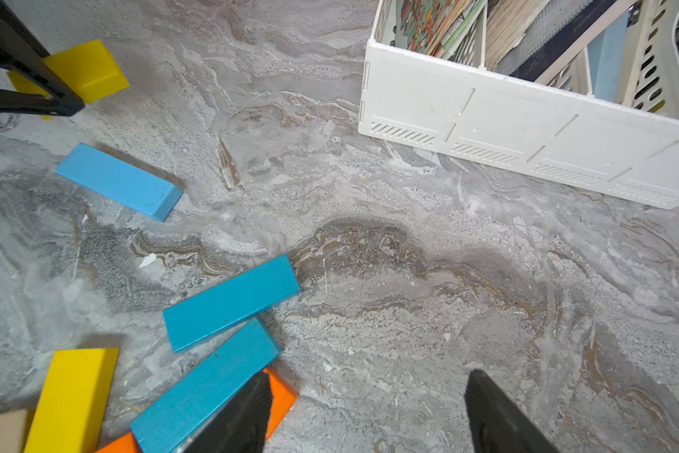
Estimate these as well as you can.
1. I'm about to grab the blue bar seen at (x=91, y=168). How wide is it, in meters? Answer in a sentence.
For the blue bar seen at (x=91, y=168), the width is 0.030 m.
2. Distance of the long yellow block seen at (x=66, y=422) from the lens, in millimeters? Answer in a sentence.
Seen from the camera, the long yellow block seen at (x=66, y=422) lies at a depth of 172 mm.
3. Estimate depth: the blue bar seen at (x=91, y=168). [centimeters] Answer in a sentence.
From the lens, the blue bar seen at (x=91, y=168) is about 22.6 cm away.
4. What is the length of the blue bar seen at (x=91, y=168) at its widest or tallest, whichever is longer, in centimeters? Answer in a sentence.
Tip to tip, the blue bar seen at (x=91, y=168) measures about 9.2 cm.
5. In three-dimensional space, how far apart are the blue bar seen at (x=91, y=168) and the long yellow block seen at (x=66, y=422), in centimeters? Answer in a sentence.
The distance from the blue bar seen at (x=91, y=168) to the long yellow block seen at (x=66, y=422) is 17.0 cm.
